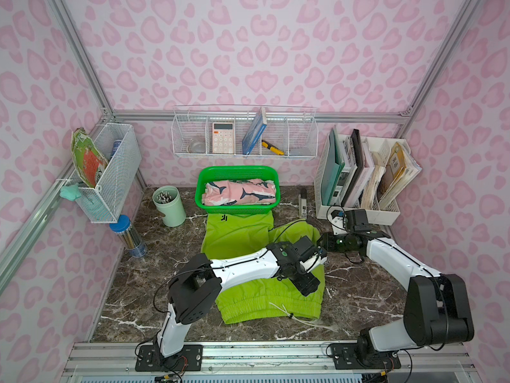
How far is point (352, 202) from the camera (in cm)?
105.1
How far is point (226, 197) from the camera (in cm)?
102.3
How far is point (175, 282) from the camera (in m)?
0.520
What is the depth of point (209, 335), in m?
0.797
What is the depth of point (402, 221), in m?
1.064
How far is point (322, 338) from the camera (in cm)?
78.9
